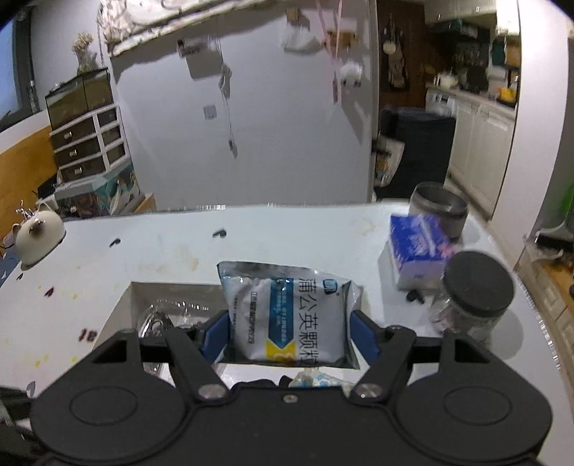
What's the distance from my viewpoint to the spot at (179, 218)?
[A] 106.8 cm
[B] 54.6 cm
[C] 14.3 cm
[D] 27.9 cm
B
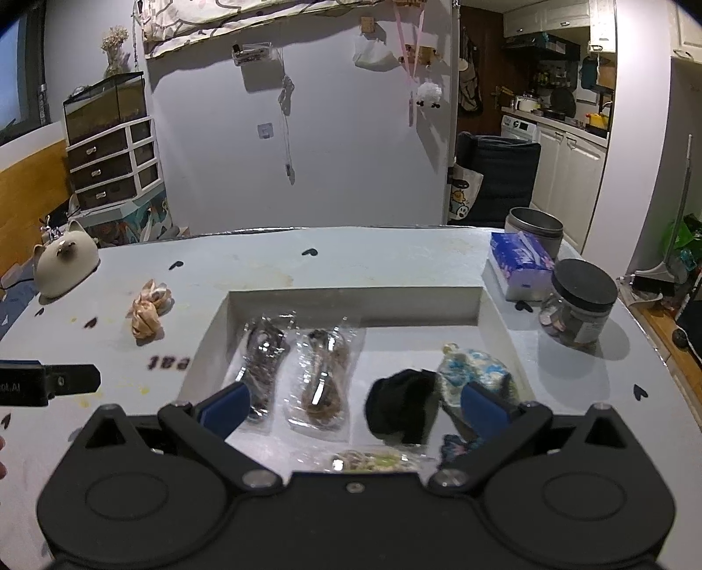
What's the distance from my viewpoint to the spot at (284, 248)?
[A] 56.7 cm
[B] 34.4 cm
A
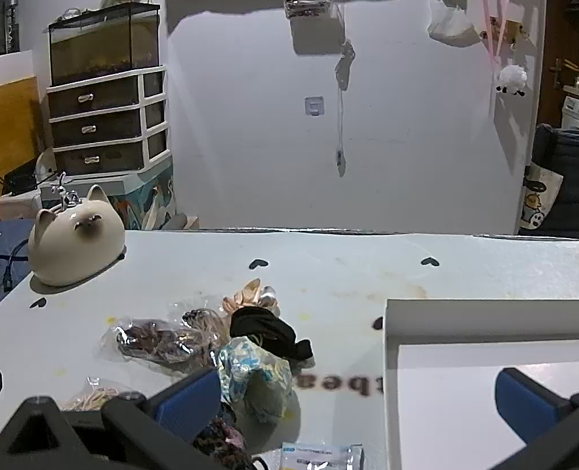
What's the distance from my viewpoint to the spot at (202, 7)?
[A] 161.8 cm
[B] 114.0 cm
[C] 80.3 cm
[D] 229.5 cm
B
